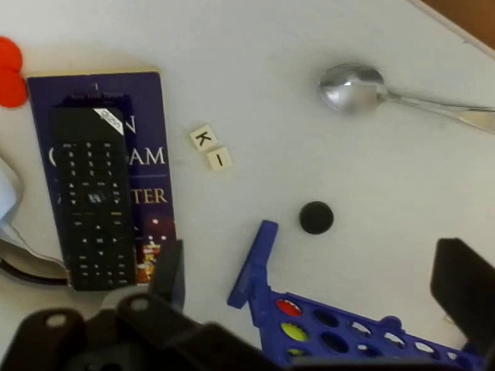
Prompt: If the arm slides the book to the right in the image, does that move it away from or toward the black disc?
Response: Toward

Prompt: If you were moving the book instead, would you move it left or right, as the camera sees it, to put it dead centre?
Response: Right

